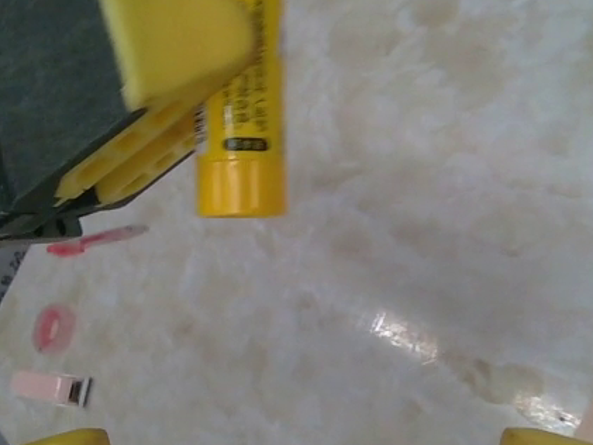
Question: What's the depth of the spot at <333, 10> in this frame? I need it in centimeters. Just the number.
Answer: 48.0

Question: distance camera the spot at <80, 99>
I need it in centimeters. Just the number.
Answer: 12.4

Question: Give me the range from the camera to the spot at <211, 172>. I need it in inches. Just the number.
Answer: 5.7

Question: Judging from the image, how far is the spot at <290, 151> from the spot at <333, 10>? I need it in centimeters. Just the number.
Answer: 13.2

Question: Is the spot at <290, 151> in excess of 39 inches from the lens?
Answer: No.

